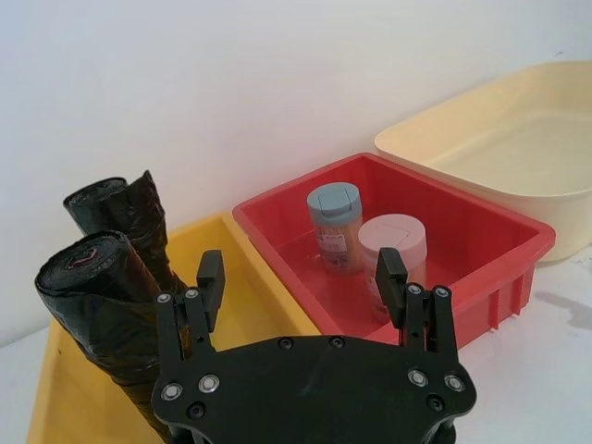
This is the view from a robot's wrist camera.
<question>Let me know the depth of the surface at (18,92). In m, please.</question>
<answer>Estimated at 0.30 m.</answer>
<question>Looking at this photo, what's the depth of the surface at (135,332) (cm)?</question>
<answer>Looks like 18 cm.</answer>
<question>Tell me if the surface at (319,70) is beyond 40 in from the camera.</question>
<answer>No</answer>
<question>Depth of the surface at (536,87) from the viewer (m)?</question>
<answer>It's roughly 0.58 m from the lens.</answer>
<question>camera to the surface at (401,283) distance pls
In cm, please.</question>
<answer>Approximately 16 cm.</answer>
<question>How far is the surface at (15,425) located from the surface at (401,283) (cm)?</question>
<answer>Somewhere around 32 cm.</answer>
